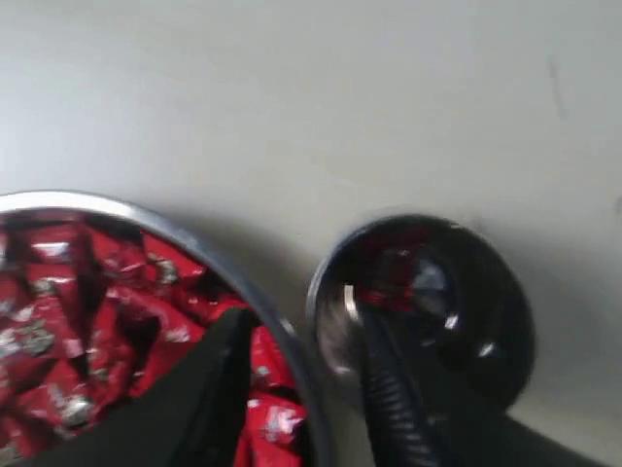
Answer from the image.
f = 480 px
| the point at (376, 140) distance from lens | 22 cm. |
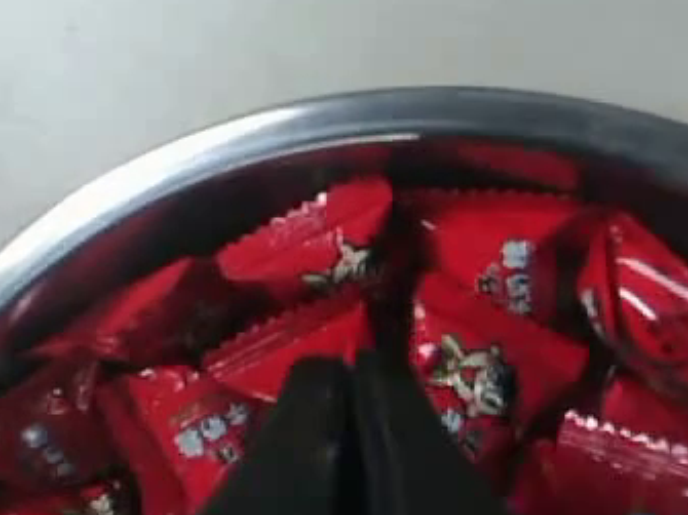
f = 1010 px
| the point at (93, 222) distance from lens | 17 cm. |
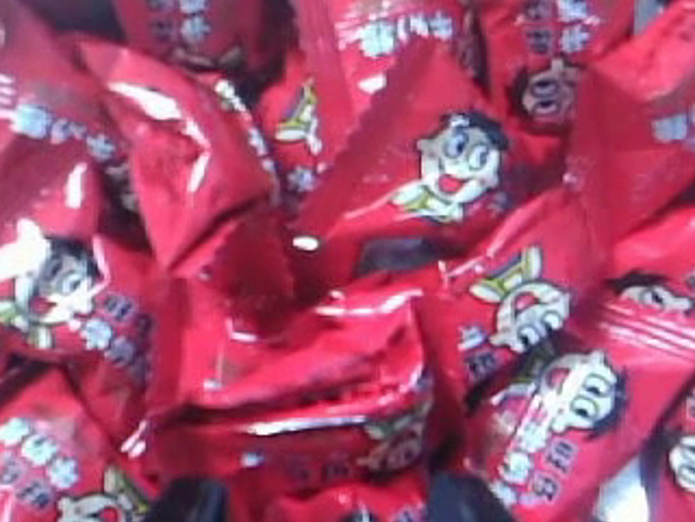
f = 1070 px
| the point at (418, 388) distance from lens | 13 cm. |
